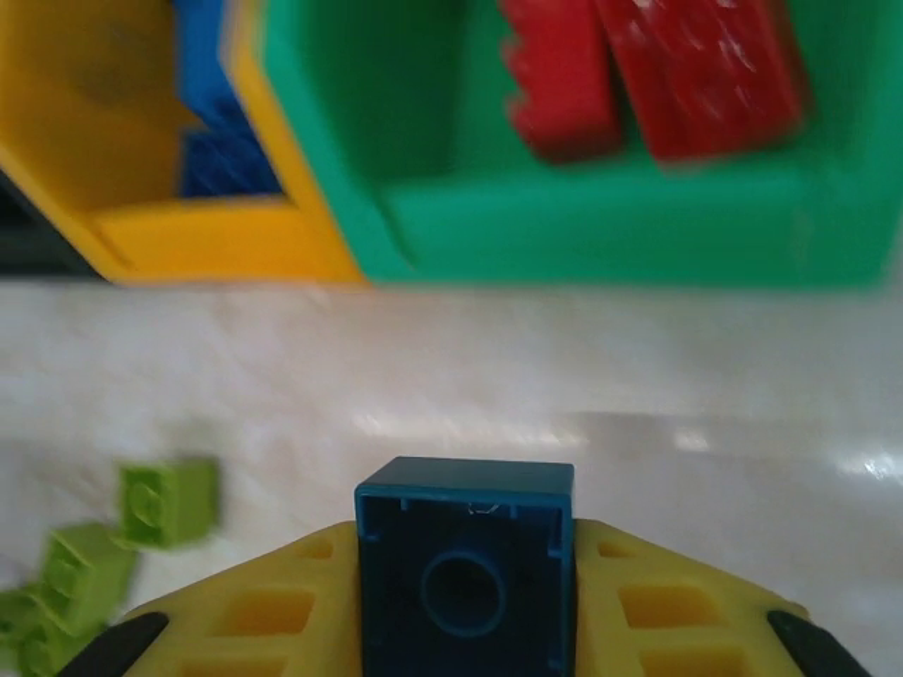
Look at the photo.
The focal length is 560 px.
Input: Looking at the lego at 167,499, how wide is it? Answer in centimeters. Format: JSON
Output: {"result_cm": 3.6}
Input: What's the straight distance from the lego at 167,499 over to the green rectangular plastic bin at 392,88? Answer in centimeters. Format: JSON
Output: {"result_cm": 16.3}
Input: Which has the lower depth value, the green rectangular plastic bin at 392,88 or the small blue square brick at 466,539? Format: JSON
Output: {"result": "small blue square brick"}
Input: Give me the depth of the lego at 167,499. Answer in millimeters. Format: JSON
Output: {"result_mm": 201}
